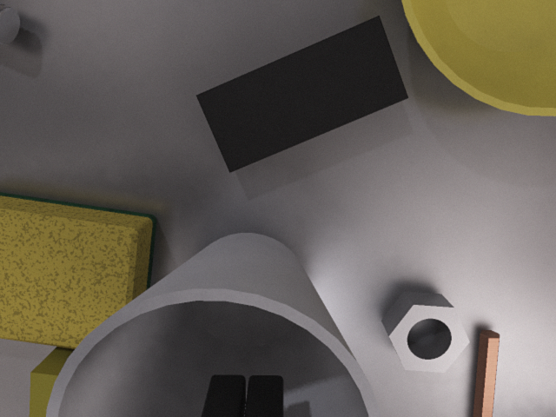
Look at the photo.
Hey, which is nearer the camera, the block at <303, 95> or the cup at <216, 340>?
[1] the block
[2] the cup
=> 1
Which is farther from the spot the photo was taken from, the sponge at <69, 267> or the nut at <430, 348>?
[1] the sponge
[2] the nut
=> 2
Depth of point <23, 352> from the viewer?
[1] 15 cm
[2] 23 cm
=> 2
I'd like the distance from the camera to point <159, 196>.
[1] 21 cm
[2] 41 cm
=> 1
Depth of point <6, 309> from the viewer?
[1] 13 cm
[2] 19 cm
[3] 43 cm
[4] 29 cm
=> 2
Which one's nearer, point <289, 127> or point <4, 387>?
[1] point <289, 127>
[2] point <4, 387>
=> 1
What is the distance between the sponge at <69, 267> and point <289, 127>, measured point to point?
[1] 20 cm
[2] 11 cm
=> 2
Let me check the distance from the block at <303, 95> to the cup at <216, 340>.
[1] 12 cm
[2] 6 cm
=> 1
